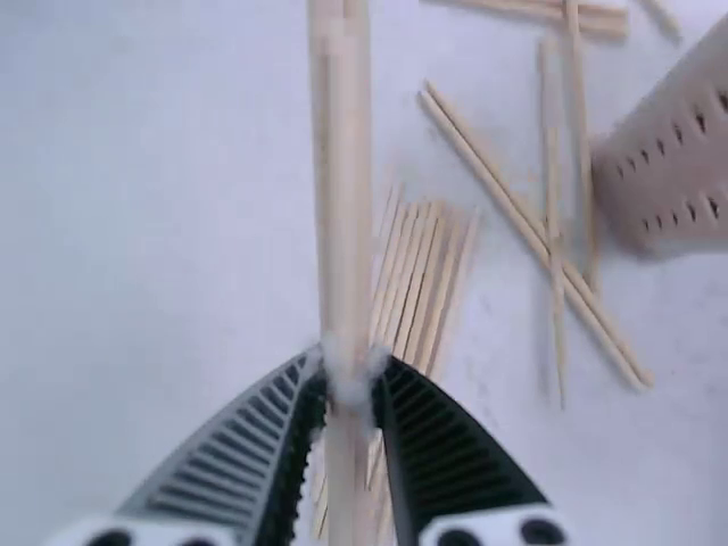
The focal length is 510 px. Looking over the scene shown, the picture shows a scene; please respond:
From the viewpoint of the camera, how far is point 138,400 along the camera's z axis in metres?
0.314

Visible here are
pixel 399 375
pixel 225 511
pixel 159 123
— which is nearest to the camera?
pixel 225 511

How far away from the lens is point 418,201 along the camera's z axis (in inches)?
11.26

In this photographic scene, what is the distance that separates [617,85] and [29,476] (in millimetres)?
417

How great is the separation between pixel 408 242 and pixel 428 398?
18.2cm

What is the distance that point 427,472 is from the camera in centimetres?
9.2

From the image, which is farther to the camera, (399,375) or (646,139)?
(646,139)

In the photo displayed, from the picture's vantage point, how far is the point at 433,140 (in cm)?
28.4

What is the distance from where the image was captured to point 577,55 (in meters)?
0.271

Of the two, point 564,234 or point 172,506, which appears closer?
point 172,506

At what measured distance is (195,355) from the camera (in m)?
0.308

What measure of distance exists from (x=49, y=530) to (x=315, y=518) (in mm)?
177

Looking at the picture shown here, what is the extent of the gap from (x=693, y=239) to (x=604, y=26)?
0.429ft

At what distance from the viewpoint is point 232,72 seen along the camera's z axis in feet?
0.996

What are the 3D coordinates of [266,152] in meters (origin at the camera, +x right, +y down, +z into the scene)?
(-0.057, -0.071, 0.300)

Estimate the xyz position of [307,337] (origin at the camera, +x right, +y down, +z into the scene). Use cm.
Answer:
(-3.3, 3.6, 29.7)

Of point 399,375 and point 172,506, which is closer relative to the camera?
point 172,506

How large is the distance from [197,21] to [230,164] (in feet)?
0.289

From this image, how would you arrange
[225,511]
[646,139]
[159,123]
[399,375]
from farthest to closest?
[159,123], [646,139], [399,375], [225,511]

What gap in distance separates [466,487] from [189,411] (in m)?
0.257

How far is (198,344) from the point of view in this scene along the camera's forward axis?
0.308 metres

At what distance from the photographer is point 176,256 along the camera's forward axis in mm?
310

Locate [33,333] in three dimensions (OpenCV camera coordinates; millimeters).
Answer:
(-211, 38, 327)
